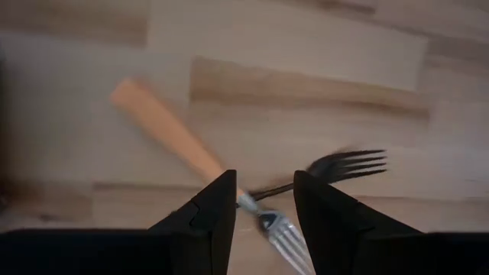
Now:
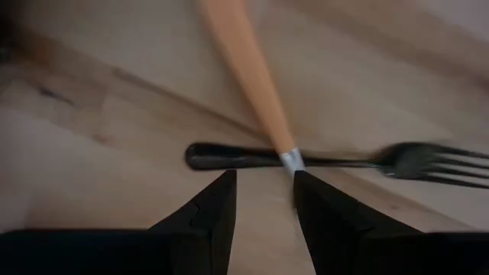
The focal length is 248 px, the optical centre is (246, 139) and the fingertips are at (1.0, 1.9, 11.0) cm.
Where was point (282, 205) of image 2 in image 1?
[251, 233]
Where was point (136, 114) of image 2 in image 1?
[118, 209]
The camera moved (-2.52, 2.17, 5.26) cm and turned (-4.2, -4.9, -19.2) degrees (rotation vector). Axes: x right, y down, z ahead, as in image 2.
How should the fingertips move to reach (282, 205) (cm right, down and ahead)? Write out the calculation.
In image 1: (251, 233)
Lens distortion: small
With the camera's turn undone = (251, 233) rotated by (4.2, 4.9, 19.2) degrees = (244, 213)
Shift in x = 244 - 282 = -38 px
Pixels from centre = 244 - 246 = -2 px
Depth = (focal length * move right - pixels from centre * move ahead) / shift = (248 * (-2.52) - (-2) * 5.26) / (-38) = (-624.96 - (-10.52)) / (-38) = -614.44 / (-38) = 16.2 cm
Right of the camera = (x - centre x) * depth / focal length = (282 - 246) * 16.2 / 248 = 2.4 cm
Down from the camera = (y - centre y) * depth / focal length = (205 - 139) * 16.2 / 248 = 4.3 cm
Offset = (right, down, depth) - fingertips = (2.4, 4.3, 16.2) - (1.0, 1.9, 11.0) = (1.4, 2.4, 5.2) cm
Is that point where the fingertips would close? no
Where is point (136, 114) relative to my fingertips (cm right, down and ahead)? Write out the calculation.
In image 1: (118, 209)
Lens distortion: small
With the camera's turn undone = (118, 209) rotated by (4.2, 4.9, 19.2) degrees = (133, 148)
Shift in y = 148 - 114 = 34 px
Pixels from centre = 148 - 139 = 9 px
Depth = (focal length * move down - pixels from centre * move ahead) / shift = (248 * 2.17 - 9 * 5.26) / 34 = (538.16 - 47.34) / 34 = 490.82 / 34 = 14.4 cm
Right of the camera = (x - centre x) * depth / focal length = (136 - 246) * 14.4 / 248 = -6.4 cm
Down from the camera = (y - centre y) * depth / focal length = (114 - 139) * 14.4 / 248 = -1.5 cm
Offset = (right, down, depth) - fingertips = (-6.4, -1.5, 14.4) - (1.0, 1.9, 11.0) = (-7.4, -3.4, 3.4) cm
Is that point where the fingertips would close? no
